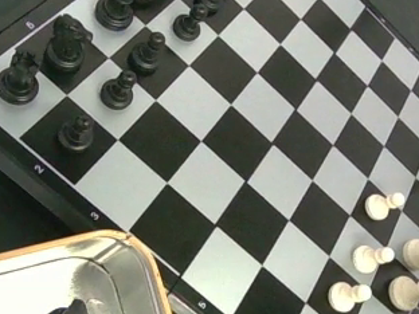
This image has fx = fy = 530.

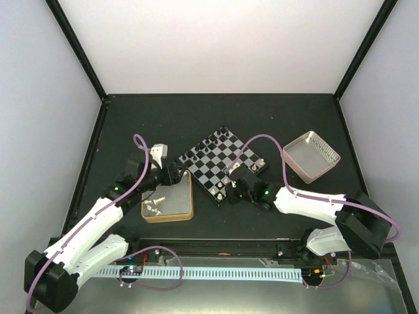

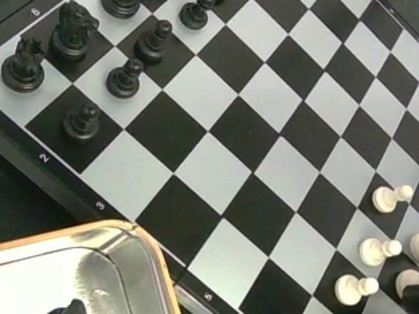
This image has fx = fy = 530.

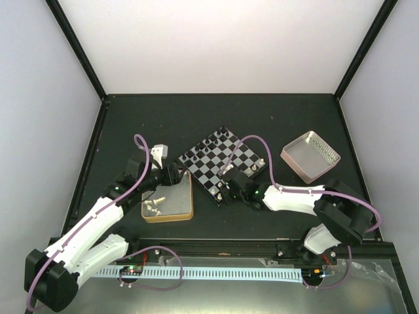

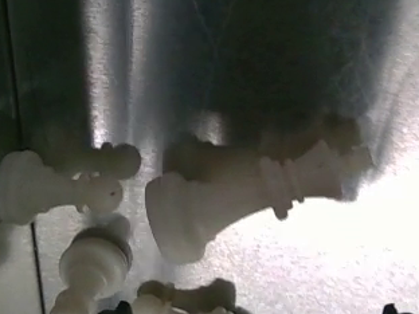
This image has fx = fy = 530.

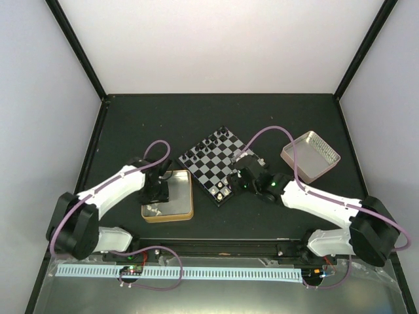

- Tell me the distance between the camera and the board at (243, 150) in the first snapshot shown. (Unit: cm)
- About 28.8cm.
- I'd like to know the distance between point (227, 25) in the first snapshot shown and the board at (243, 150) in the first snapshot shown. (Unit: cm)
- Around 8.0cm.
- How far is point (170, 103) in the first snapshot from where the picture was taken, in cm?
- About 27.8cm.
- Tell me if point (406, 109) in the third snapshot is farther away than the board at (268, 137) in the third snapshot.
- Yes
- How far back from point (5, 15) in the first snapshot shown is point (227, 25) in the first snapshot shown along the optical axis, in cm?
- Estimated 5.7cm.
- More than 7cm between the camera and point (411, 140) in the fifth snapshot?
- Yes
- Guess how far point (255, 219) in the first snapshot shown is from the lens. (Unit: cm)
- 27.7cm, roughly.
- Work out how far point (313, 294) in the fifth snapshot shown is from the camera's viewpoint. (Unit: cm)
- Estimated at 13.1cm.
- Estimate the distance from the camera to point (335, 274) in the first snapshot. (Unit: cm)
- It's about 28.7cm away.
